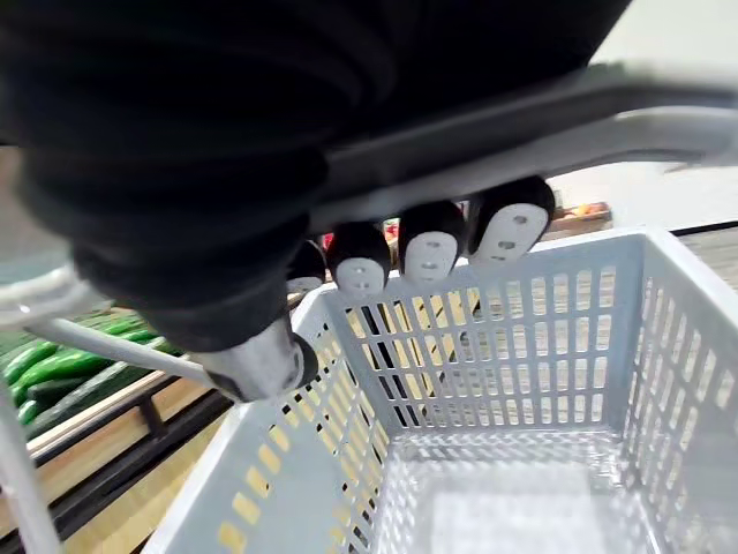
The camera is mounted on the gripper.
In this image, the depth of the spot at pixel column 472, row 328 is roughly 11.2 in.
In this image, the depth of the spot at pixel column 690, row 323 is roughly 6.6 in.
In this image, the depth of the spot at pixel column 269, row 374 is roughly 3.7 in.
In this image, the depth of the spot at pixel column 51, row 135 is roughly 1.7 in.
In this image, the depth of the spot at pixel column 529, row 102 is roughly 2.4 in.
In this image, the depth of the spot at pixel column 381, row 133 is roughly 2.6 in.
